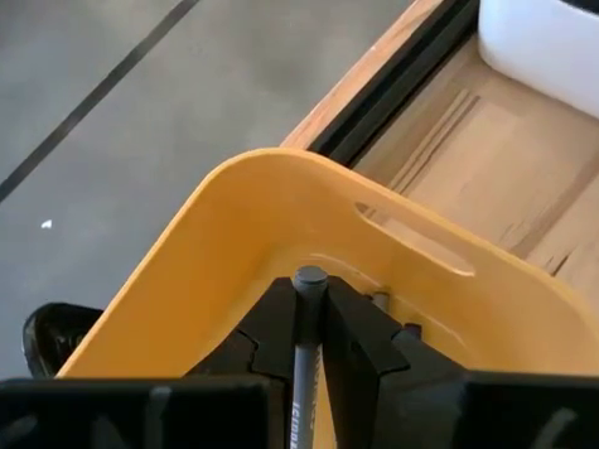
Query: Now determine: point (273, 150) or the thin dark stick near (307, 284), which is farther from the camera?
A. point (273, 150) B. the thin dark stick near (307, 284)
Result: A.
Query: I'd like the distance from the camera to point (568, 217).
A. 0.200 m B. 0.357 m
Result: A.
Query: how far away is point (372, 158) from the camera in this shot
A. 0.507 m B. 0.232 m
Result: B.
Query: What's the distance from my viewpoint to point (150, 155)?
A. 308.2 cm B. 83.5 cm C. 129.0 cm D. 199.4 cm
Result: C.
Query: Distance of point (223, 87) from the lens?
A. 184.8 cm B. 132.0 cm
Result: B.
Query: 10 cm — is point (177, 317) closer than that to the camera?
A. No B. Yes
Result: A.
